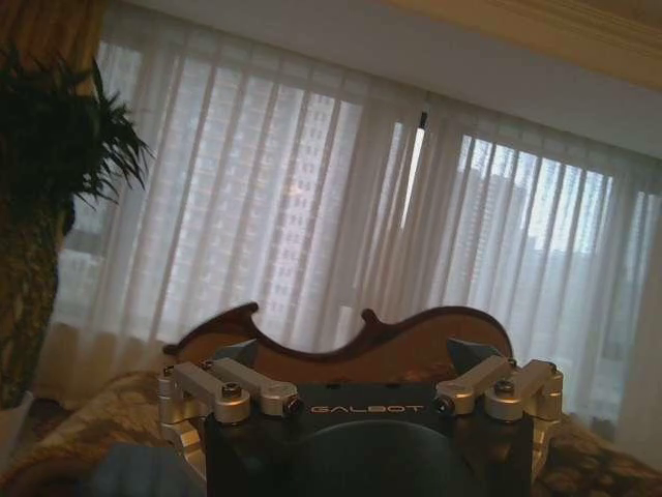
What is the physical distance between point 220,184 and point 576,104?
203.0cm

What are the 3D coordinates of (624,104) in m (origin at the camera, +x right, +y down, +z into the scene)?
(1.465, -0.746, 2.023)

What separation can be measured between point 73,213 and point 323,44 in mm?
1485

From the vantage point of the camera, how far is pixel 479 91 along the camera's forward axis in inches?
89.72

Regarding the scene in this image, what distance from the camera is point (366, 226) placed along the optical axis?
2.602 m

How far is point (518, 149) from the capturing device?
9.134ft

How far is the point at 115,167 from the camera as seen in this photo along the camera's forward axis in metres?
2.058

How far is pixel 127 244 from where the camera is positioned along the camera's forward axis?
2386mm

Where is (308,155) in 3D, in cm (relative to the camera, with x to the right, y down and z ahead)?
(-14.5, -60.6, 254.1)

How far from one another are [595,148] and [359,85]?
1.752 metres

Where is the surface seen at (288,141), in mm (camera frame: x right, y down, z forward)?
(-272, -691, 2520)

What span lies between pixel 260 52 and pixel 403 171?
115.8 centimetres

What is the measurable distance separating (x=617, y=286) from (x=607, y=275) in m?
0.105

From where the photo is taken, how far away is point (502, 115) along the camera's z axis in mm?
2764

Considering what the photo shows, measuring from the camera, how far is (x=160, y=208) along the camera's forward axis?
2.409m

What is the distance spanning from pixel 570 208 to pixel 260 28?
2340 millimetres

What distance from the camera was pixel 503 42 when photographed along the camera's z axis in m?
1.752

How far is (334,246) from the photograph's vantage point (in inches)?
101.07
